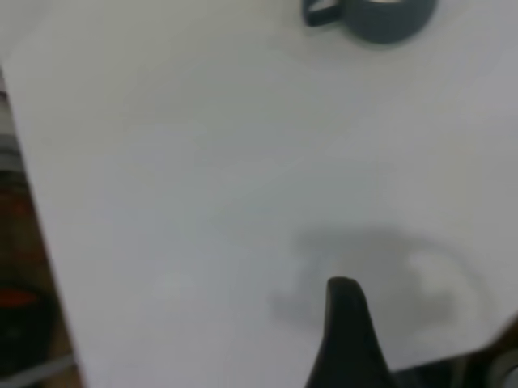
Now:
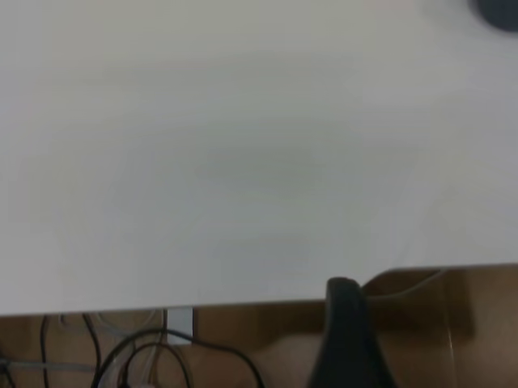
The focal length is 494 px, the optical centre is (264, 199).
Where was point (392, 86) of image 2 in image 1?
[486, 104]
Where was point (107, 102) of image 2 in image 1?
[199, 205]
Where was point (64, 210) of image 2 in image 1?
[199, 321]
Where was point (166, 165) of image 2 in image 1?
[274, 255]
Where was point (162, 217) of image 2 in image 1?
[287, 308]
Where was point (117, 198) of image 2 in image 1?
[241, 299]
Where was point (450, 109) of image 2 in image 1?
out of view
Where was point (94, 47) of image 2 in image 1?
[167, 152]
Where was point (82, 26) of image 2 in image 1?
[149, 132]
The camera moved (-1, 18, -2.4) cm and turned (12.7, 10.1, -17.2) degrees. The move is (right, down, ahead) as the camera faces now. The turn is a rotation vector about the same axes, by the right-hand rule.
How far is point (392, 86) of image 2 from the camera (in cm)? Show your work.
Same point in image 1: (486, 104)
Lens distortion: small
Without the rotation = (486, 104) rotated by (-12.7, -10.1, 17.2) degrees = (389, 268)
Shift in y = 268 − 86 = 182 px
Pixels from centre = 268 − 199 = 69 px
Depth = (focal length × move down − pixels from centre × move ahead) / shift = (494 × 18 − 69 × (-2.4)) / 182 = (8892 − (-165.6)) / 182 = 9057.6 / 182 = 49.8 cm
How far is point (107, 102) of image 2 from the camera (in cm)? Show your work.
Same point in image 1: (199, 205)
Lens distortion: small
Without the rotation = (199, 205) rotated by (-12.7, -10.1, 17.2) degrees = (90, 283)
Shift in y = 283 − 102 = 181 px
Pixels from centre = 283 − 199 = 84 px
Depth = (focal length × move down − pixels from centre × move ahead) / shift = (494 × 18 − 84 × (-2.4)) / 181 = (8892 − (-201.6)) / 181 = 9093.6 / 181 = 50.2 cm
